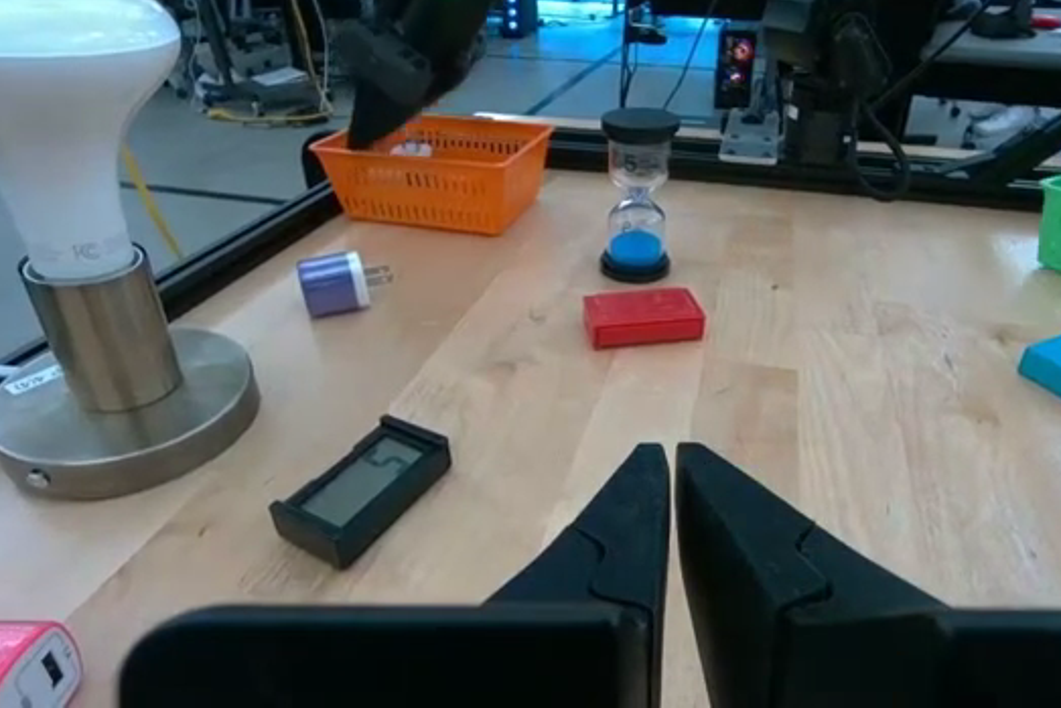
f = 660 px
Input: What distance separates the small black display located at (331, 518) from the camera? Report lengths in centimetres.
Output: It's roughly 23.5 centimetres from the lens.
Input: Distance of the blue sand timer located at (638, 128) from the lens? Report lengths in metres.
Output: Somewhere near 0.370 metres.
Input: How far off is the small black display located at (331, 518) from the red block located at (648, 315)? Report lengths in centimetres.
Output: Roughly 18.9 centimetres.
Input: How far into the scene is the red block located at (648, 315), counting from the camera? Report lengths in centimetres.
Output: It's 35.6 centimetres away.
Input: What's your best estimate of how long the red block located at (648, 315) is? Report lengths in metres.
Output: Around 0.064 metres, longest side.
